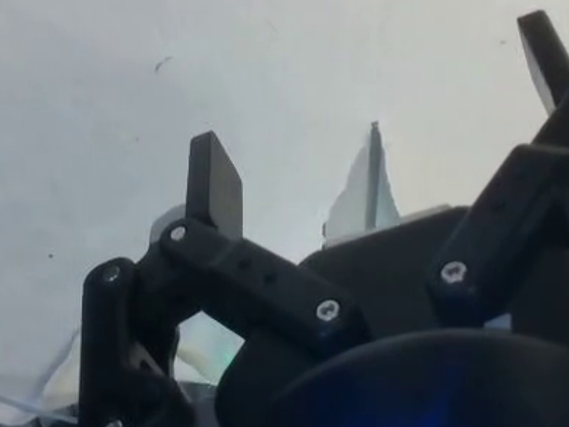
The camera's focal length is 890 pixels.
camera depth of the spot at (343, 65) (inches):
23.7
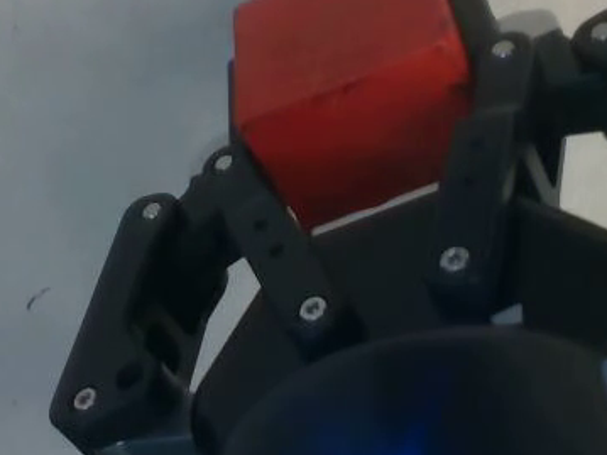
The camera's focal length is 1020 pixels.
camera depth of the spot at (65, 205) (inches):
15.5
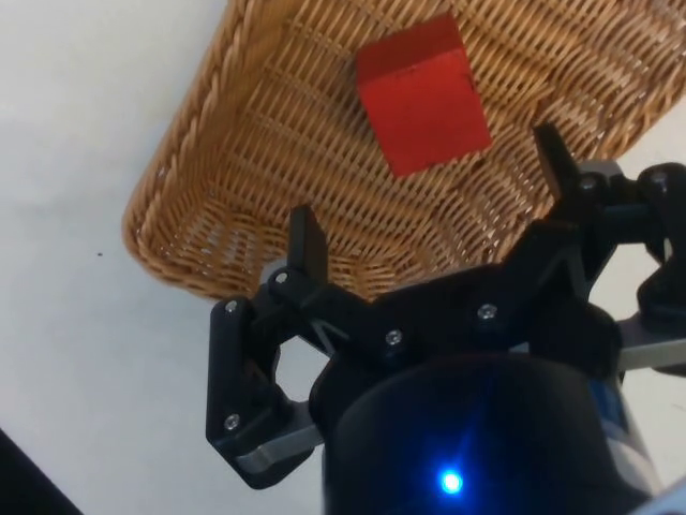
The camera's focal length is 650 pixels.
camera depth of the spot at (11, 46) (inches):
13.5
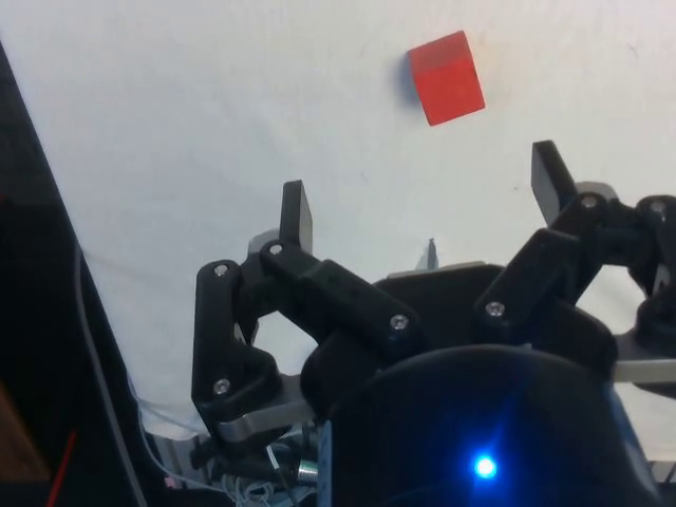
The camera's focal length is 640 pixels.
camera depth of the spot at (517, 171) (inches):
25.0
